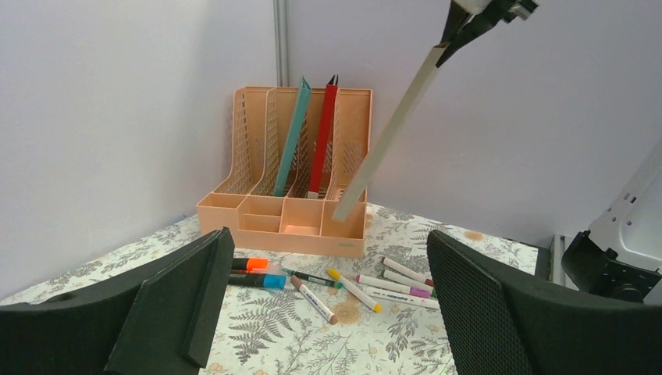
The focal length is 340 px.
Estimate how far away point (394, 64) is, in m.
0.799
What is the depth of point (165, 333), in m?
0.090
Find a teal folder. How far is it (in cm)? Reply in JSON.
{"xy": [304, 87], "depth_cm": 63.1}
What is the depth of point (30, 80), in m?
0.497
